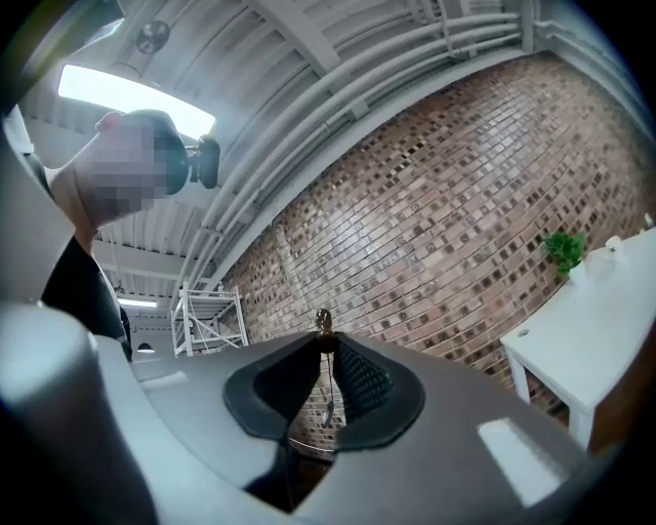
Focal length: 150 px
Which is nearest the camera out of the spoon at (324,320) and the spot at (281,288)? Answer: the spoon at (324,320)
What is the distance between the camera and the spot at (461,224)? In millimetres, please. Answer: about 659 millimetres
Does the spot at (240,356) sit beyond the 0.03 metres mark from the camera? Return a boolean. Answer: true
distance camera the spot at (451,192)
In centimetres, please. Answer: about 70.4 centimetres
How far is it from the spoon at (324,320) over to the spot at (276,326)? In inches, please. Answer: about 53.1 inches
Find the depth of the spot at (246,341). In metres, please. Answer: about 1.396 metres
